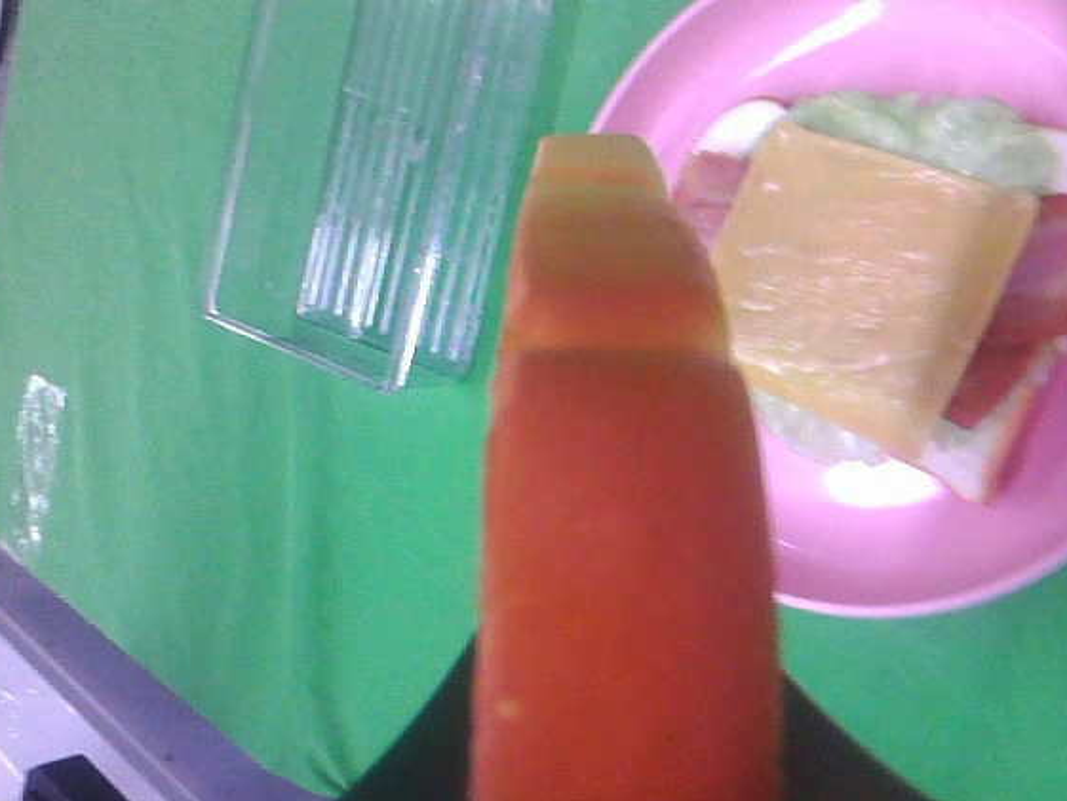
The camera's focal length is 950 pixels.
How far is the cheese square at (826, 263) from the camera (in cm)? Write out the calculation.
Real size ≈ 8.4 cm
Edges: (729, 218), (980, 334)
Apparent size = sqrt((980 - 729)^2 + (334 - 218)^2) = 277 px
Depth = focal length * real size / apparent size = 950 * 8.4 / 277 = 28.8 cm
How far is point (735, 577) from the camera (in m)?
0.063
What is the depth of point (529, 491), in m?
0.063
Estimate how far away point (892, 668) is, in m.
0.302
